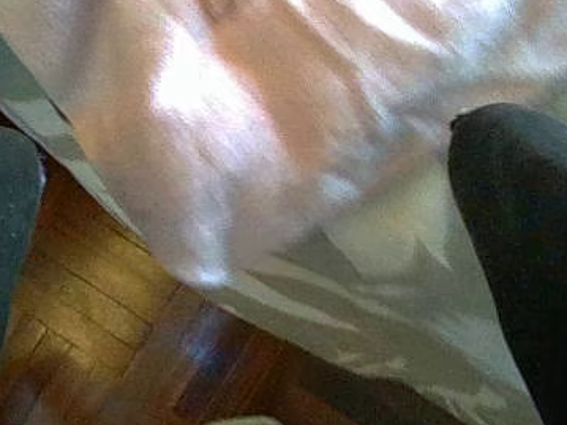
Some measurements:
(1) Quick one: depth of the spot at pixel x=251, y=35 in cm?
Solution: 9.5
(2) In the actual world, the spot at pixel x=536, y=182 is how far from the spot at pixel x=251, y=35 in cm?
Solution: 4.6
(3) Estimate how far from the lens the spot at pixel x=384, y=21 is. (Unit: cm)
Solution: 9.1
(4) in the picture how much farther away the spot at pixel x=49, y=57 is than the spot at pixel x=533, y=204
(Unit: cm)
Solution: 2.0
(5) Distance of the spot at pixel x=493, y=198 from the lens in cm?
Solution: 9.0
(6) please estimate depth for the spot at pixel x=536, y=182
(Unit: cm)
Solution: 8.0
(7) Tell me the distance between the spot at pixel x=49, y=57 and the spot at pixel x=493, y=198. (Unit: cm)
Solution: 7.2
